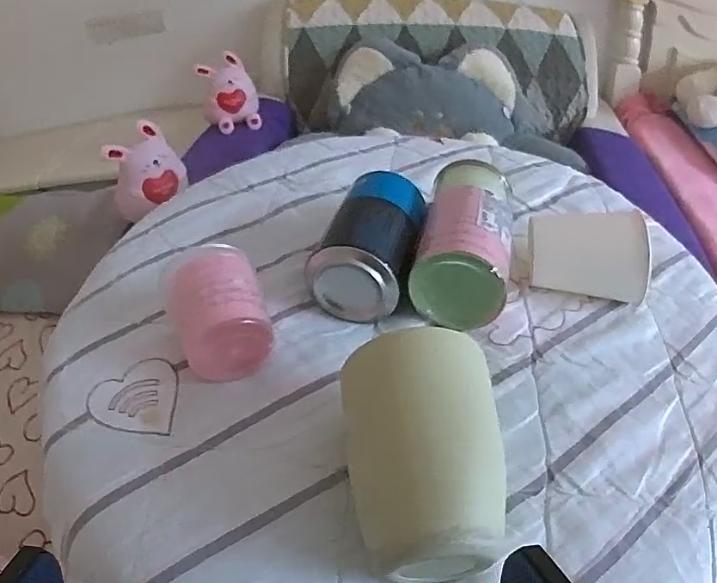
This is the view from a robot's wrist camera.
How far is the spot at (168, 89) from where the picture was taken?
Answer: Roughly 1419mm.
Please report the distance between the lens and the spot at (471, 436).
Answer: Somewhere near 221mm.
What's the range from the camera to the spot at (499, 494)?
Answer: Approximately 217mm.
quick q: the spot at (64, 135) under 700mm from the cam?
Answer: No
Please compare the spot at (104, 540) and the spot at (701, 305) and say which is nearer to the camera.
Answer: The spot at (104, 540) sits closer.
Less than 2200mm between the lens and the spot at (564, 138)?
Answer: Yes
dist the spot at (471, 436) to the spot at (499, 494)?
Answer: About 30mm.
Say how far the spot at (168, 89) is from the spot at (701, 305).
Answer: Estimated: 1457mm.
